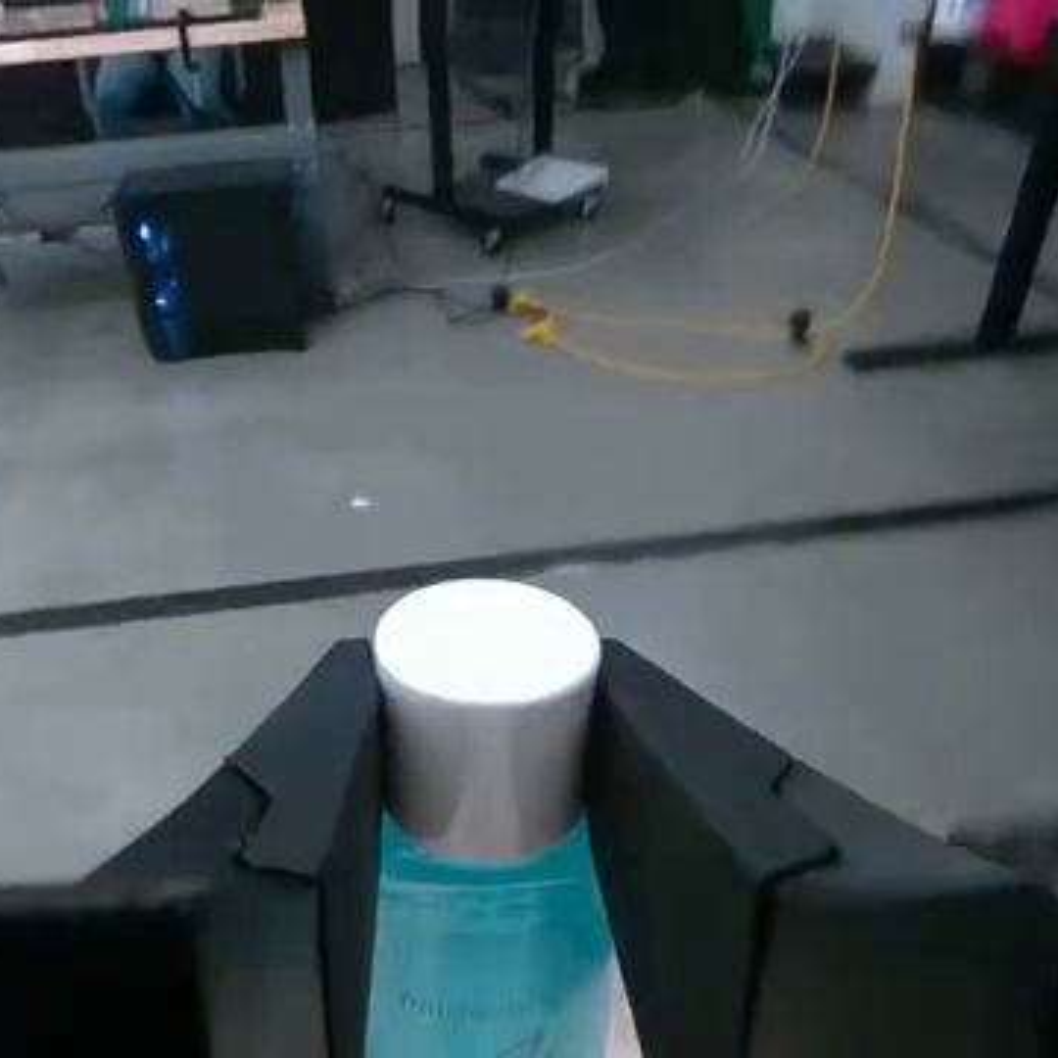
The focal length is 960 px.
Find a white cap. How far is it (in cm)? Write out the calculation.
Pixel: (483, 645)
Opposite edges: (486, 580), (486, 862)
Span in the image = 862 - 580 = 282 px
Actual span ≈ 2.9 cm
Distance = focal length * actual span / span in the image = 960 * 2.9 / 282 = 9.9 cm
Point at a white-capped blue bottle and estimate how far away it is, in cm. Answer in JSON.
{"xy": [492, 974], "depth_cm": 10.1}
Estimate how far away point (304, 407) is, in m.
2.48
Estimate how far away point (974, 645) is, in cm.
164.0
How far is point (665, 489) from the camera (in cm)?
208.5
